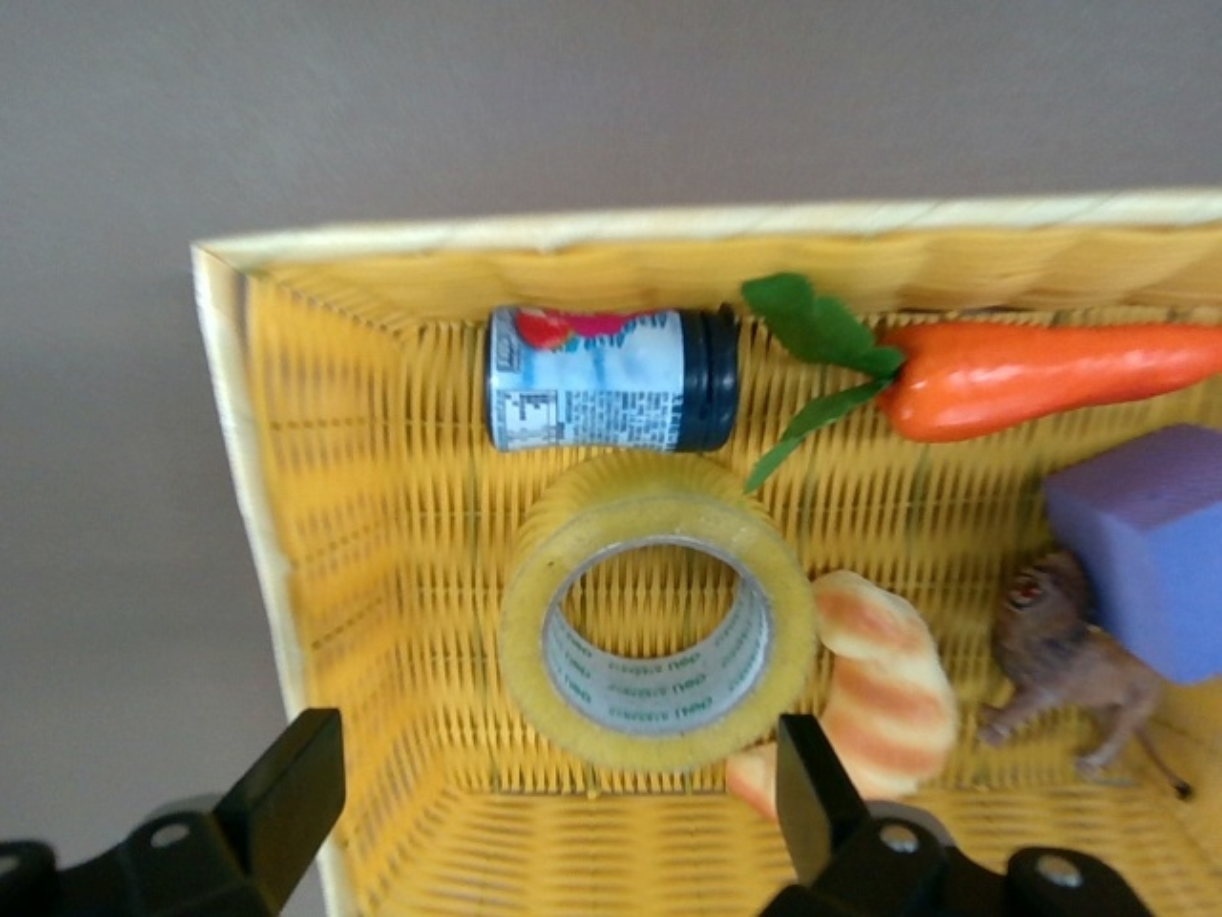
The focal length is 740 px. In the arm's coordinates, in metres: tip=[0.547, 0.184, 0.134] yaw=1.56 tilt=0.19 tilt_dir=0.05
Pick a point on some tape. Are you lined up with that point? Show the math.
Tape: pixel (661, 637)
Spot straight below the gripper: (577, 562)
Error right in the image ≈ 0.033 m
Error up in the image ≈ -0.060 m
Image right, in the arm's axes = (cos(yaw), sin(yaw)) = (cos(1.56), sin(1.56)) = (0.011, 1.000)
Image up, in the arm's axes = (-sin(yaw), cos(yaw)) = (-1.000, 0.011)
Move = error right * image right + error up * image up = 0.033 * (0.011, 1.000) + (-0.060) * (-1.000, 0.011) = (0.060, 0.032) m
Goal = tip + move = (0.547, 0.184) + (0.060, 0.032) = (0.607, 0.216) m
Distance to move = sqrt(0.060^2 + 0.032^2) = 0.068 m
Lined up (within 0.02 m)? 0.068 >= 0.02, so no
